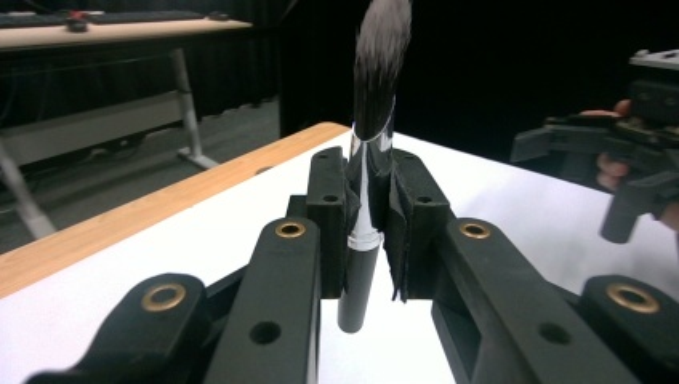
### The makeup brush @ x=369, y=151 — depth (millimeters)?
92

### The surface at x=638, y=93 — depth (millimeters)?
284

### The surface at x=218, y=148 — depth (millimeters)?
2126

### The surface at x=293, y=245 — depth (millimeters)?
72

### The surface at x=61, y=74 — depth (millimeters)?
1548

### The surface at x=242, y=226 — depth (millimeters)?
411

